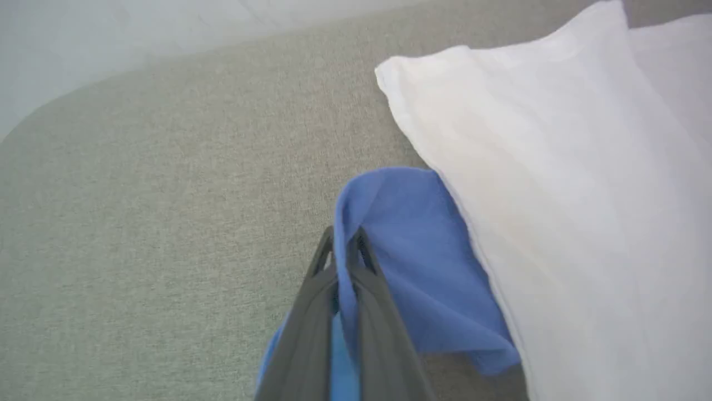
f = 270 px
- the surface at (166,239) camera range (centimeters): 18.7
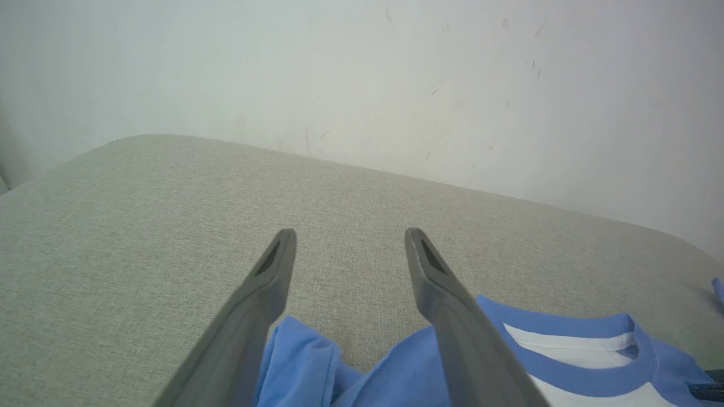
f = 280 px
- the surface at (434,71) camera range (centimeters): 52.1
